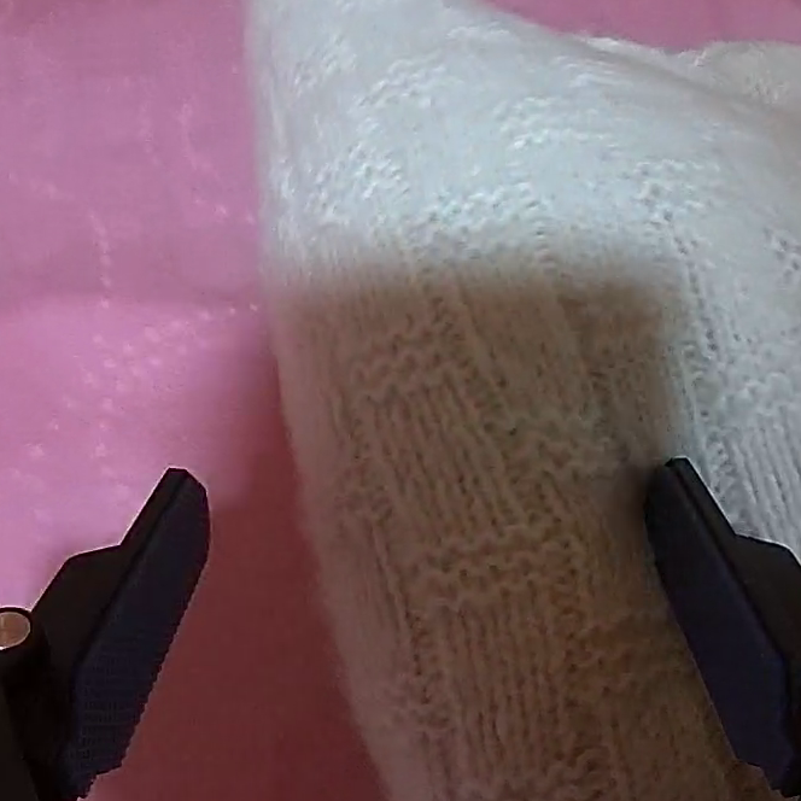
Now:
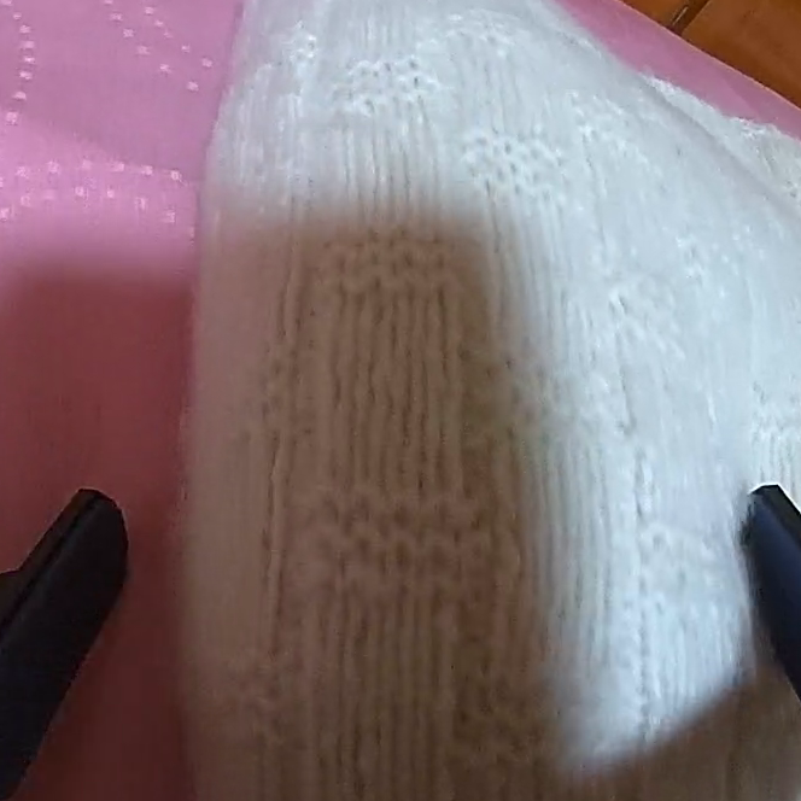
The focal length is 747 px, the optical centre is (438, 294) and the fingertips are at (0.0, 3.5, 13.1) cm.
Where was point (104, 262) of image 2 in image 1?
[220, 402]
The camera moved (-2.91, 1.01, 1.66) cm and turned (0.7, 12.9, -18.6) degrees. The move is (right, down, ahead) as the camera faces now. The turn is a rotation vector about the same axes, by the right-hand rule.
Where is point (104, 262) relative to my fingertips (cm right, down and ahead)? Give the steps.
Same point in image 1: (220, 402)
Lens distortion: too large to triangulate
Depth by eye: about 15.6 cm
Right of the camera: about -7.5 cm
Down from the camera: about -0.7 cm
From the fingertips = (right, down, depth) - fingertips = (-7.5, -0.7, 15.6) - (0.0, 3.5, 13.1) = (-7.5, -4.2, 2.5) cm
Between the fingers? no
